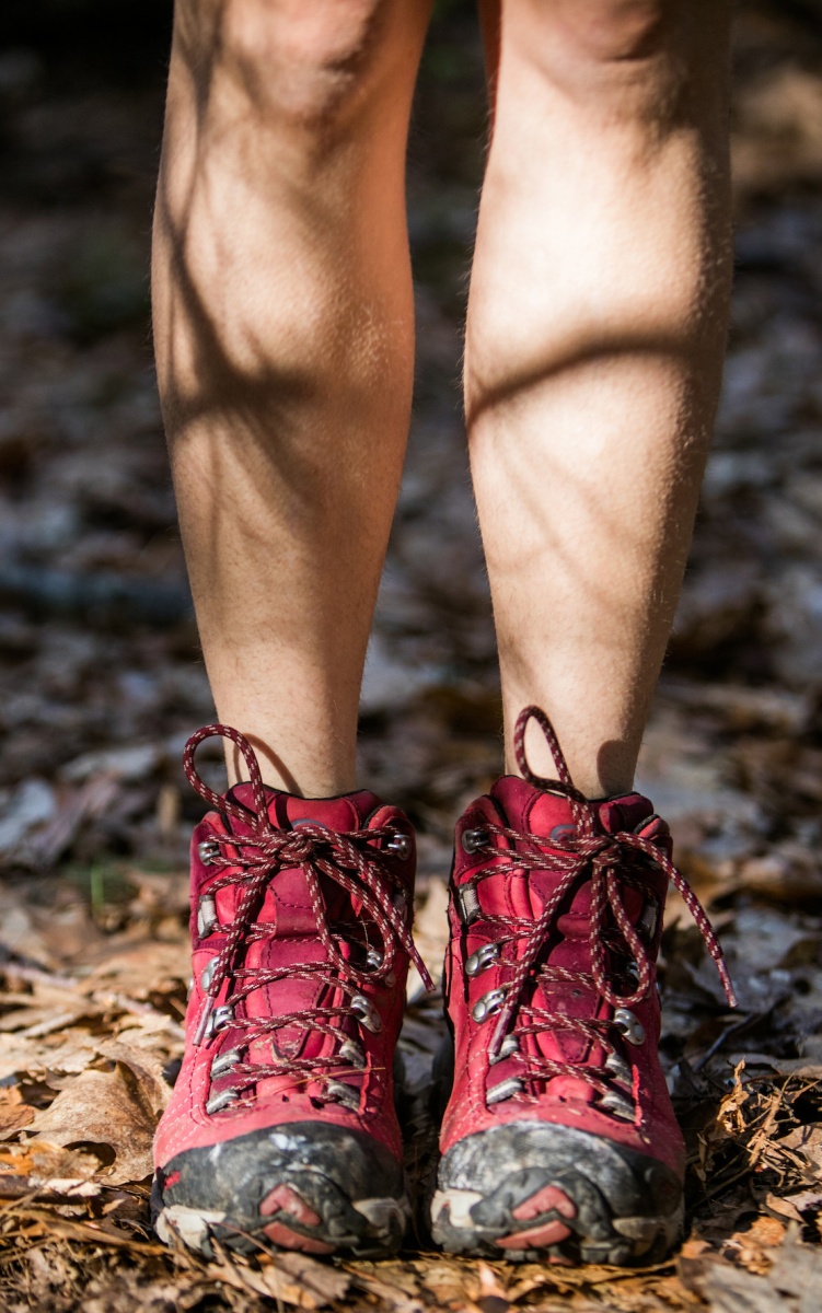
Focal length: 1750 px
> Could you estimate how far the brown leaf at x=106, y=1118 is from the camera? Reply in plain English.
78.5 centimetres or so.
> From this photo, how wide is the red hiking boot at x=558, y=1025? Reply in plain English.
Looks like 11.9 centimetres.
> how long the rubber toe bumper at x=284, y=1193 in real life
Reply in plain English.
It measures roughly 10.0 centimetres.
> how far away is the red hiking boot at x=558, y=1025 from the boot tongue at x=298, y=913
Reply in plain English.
My estimate is 12.3 centimetres.
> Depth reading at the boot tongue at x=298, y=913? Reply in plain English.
Maybe 76.3 centimetres.
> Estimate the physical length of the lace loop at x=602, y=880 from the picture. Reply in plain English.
About 13.5 centimetres, I think.
